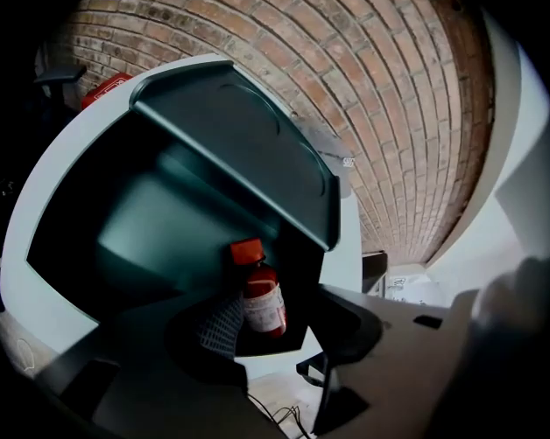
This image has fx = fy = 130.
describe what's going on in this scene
a gripper is reaching over a dark green container on a white surface, with a red bottle with a pale label near its jaws. a brick wall curves around the background because of the wide-angle lens. some cables and other bits of clutter show around the edges.

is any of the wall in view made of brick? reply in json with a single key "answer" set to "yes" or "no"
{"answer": "yes"}

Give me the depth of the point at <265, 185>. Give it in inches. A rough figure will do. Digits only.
4

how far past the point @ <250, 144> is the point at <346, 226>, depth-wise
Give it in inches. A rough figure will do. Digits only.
12

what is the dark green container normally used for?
holding or storing things

